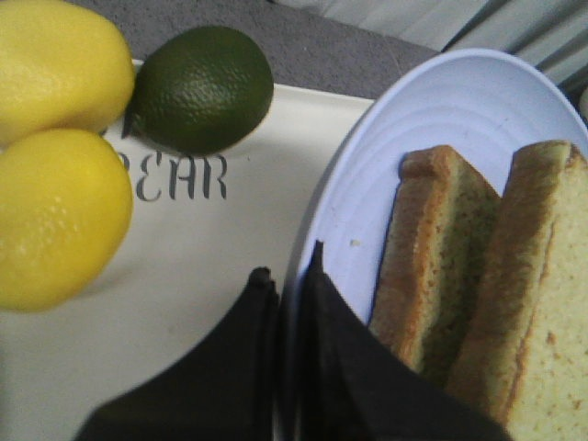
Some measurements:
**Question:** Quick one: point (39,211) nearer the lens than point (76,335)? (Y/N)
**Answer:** Y

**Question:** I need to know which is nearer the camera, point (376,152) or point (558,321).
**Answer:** point (558,321)

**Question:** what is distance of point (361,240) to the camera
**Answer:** roughly 18.7 centimeters

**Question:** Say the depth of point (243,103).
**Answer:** roughly 25.1 centimeters

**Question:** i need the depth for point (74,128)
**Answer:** roughly 20.8 centimeters

